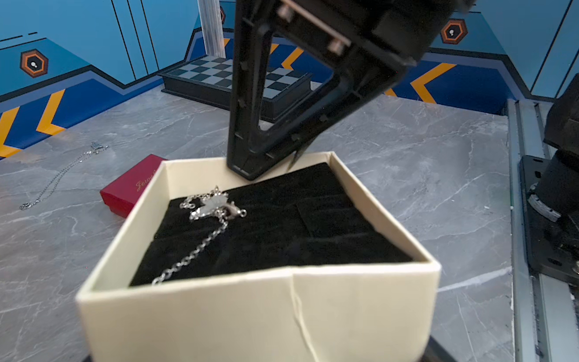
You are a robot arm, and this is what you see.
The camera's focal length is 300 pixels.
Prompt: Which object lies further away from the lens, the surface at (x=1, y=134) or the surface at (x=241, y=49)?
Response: surface at (x=1, y=134)

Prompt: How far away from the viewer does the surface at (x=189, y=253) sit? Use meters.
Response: 0.095

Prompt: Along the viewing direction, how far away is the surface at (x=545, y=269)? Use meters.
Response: 0.306

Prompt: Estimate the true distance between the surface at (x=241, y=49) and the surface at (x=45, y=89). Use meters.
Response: 0.621

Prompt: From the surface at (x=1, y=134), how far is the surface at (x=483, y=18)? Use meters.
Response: 0.882

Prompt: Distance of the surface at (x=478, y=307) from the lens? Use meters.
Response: 0.282

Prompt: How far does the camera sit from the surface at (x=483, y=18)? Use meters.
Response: 0.544

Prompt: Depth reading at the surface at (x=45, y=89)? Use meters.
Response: 0.524

